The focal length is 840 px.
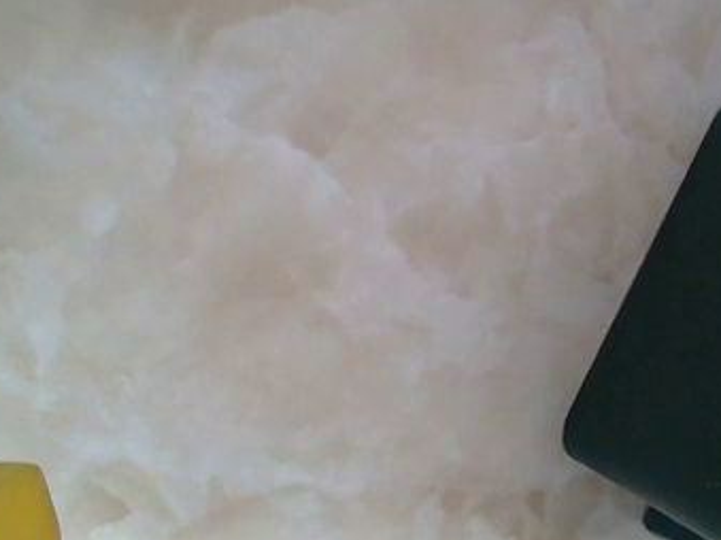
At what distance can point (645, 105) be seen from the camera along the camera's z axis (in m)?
0.23

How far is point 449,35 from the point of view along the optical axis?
181mm

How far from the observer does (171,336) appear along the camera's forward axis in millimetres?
164

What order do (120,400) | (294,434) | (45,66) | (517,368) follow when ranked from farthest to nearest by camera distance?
(517,368), (294,434), (120,400), (45,66)

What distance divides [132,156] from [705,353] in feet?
0.52

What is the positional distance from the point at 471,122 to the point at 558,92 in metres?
0.03

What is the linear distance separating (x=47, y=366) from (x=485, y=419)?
0.12 meters

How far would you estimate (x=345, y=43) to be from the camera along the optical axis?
0.17 m

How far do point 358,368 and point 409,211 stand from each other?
3.7cm

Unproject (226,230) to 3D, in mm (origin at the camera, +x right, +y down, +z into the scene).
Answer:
(-25, -8, 164)

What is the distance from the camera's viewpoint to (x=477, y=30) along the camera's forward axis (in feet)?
0.61

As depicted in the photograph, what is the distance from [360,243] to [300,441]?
0.04 m

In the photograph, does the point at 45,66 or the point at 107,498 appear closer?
the point at 45,66

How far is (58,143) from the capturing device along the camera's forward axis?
0.14 m

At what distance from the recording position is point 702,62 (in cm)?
23.8

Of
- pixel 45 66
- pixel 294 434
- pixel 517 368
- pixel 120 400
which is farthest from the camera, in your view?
pixel 517 368

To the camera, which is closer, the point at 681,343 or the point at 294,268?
the point at 294,268

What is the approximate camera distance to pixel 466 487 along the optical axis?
22.8 cm

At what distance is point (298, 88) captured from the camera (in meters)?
0.16

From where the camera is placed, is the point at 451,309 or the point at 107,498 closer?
the point at 107,498

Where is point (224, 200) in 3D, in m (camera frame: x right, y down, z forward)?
(-0.025, -0.013, 0.162)

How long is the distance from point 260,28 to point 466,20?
5.1cm

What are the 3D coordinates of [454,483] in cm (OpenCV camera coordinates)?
(2.5, 5.6, 22.4)
